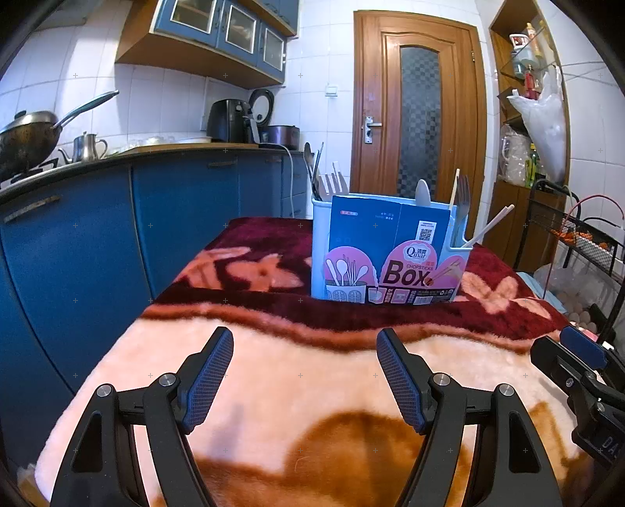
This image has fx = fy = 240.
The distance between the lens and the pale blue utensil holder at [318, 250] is 24.4 cm.
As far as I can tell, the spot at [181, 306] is 23.3 cm from the camera.
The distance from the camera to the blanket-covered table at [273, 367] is 17.3 cm.
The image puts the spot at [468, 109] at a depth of 98.6 cm.
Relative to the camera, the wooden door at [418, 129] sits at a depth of 117.5 cm.
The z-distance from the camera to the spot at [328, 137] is 140.7 cm.
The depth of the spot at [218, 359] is 9.3 cm.
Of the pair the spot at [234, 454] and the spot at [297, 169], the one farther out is the spot at [297, 169].
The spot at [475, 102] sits 94.0 cm from the camera.
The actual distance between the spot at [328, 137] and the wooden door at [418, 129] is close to 58.5 cm.
